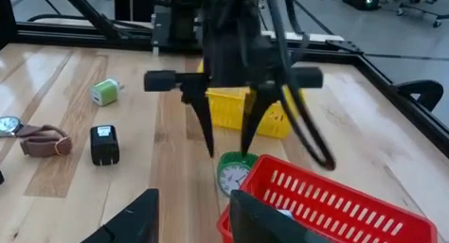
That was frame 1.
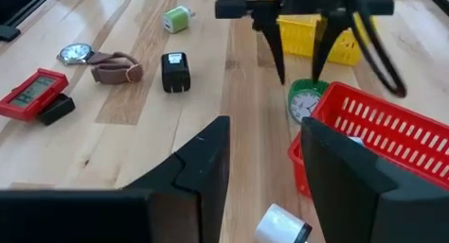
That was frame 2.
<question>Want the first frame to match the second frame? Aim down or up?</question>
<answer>down</answer>
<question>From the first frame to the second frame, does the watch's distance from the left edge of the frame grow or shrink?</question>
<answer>grow</answer>
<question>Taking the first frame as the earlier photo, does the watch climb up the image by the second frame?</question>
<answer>yes</answer>
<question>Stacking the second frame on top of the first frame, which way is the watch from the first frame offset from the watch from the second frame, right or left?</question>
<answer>left</answer>
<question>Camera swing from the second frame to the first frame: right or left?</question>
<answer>right</answer>
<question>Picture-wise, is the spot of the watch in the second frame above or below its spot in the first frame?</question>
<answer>above</answer>
